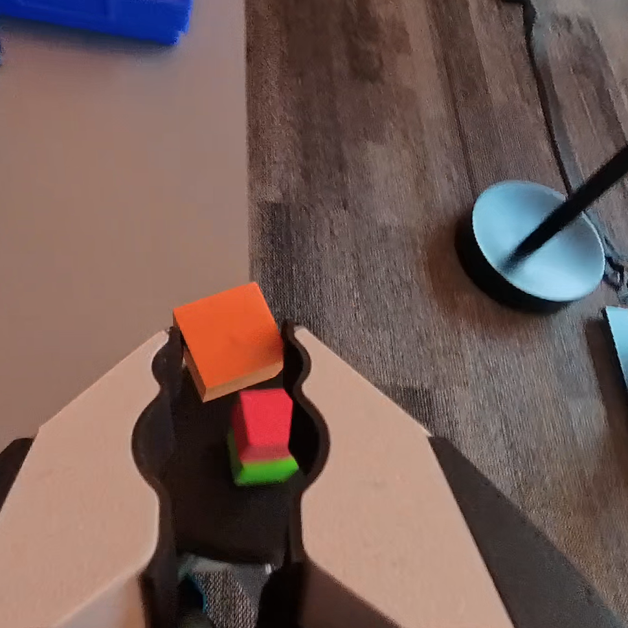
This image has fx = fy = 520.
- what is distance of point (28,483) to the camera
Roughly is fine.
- 7 centimeters.
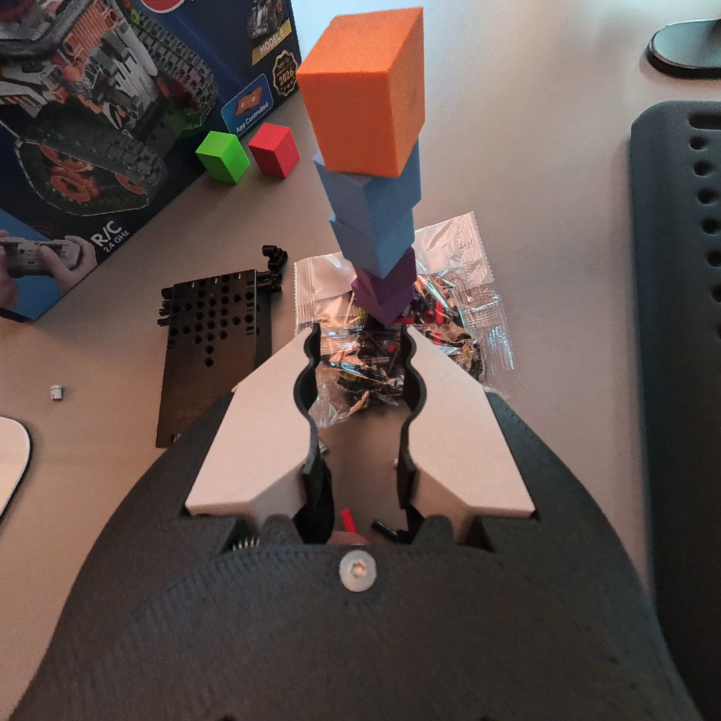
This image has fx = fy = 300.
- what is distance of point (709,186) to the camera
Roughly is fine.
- 17 centimeters.
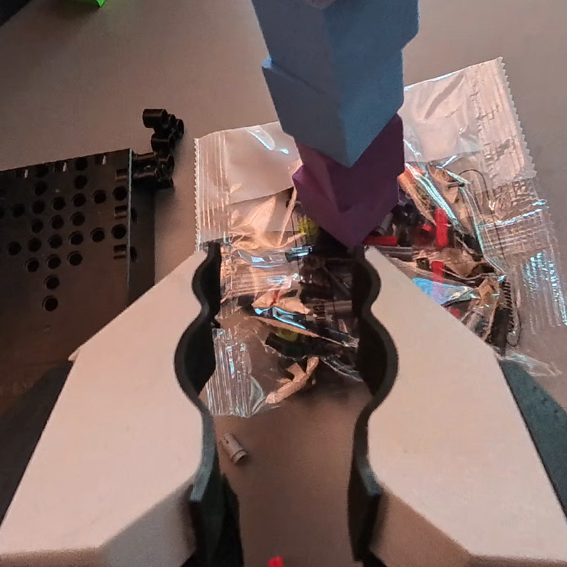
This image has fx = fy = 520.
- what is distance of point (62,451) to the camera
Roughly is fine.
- 7 centimeters.
